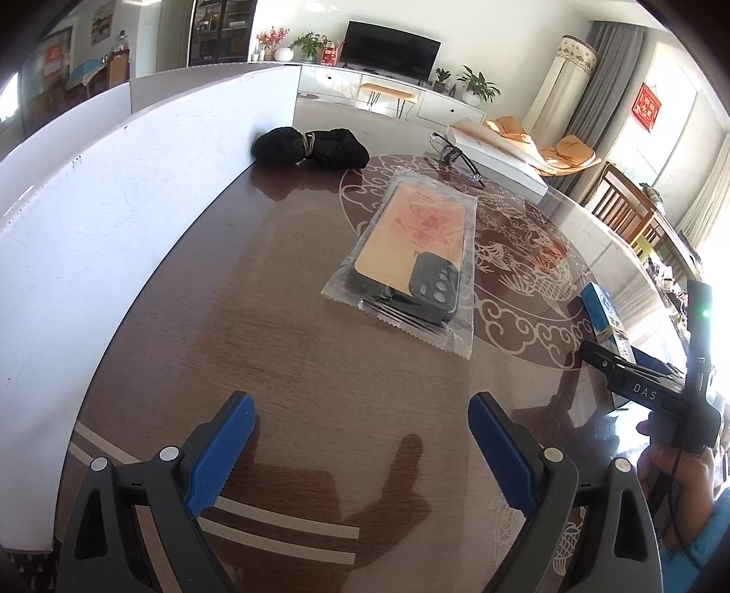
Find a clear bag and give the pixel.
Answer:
(412,256)

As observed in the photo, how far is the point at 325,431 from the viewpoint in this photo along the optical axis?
119 millimetres

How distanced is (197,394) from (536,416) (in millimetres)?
196

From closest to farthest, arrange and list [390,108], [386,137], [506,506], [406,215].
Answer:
[506,506] → [406,215] → [386,137] → [390,108]

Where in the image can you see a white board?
(91, 205)

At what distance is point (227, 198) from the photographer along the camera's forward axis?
212mm

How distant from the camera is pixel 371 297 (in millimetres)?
172

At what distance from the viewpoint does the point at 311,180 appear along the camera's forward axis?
0.254 meters

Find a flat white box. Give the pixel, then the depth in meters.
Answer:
(499, 155), 0.448 meters

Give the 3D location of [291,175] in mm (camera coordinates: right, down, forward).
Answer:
(-71, -119, 252)

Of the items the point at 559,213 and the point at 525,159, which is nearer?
the point at 559,213

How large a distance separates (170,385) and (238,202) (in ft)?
0.519

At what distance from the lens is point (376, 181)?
10.92 inches

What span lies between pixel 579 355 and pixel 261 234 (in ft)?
0.912

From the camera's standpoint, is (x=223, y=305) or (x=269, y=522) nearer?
(x=269, y=522)

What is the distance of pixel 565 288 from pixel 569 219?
279mm

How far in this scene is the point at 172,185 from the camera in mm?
141

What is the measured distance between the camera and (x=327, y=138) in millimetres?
263

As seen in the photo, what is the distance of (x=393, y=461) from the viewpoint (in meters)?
0.116

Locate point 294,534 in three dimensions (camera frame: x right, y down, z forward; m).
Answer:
(-0.029, 0.100, 0.085)
